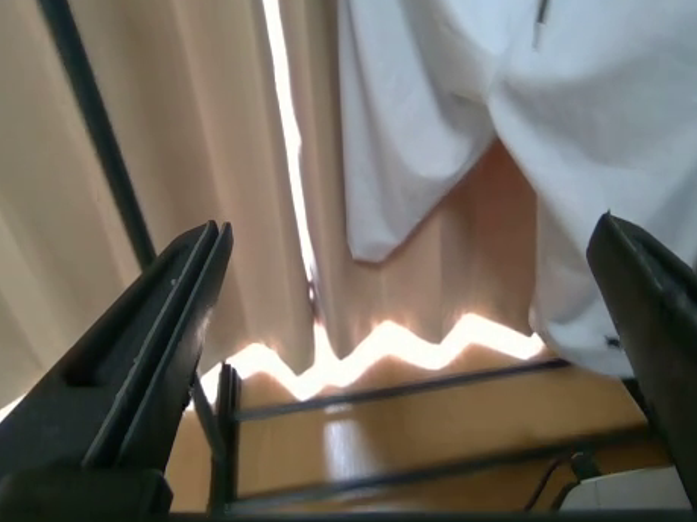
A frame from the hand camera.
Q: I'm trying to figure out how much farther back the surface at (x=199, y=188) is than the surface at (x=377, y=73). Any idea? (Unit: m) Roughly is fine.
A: 0.13 m.
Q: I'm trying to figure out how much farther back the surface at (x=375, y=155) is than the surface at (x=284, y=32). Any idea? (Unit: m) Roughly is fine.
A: 0.09 m.
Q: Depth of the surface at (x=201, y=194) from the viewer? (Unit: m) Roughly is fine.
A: 0.72 m.
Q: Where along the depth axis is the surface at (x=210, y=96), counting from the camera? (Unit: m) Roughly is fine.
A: 0.65 m.
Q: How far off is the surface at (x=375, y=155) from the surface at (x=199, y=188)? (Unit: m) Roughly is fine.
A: 0.25 m.
